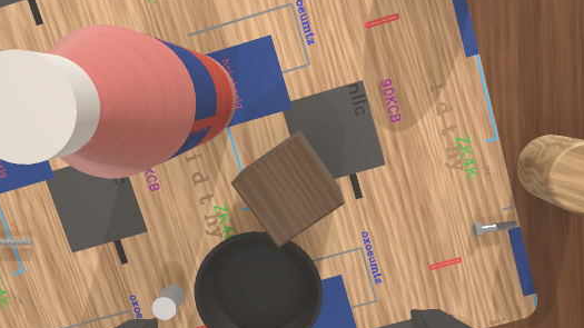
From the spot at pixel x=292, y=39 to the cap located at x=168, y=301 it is 182 mm.
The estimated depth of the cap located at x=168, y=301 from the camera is 284 mm.
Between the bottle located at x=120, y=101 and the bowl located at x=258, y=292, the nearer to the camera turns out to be the bottle.
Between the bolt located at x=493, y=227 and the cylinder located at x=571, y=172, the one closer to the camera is the cylinder.
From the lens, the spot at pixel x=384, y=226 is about 289 mm away.
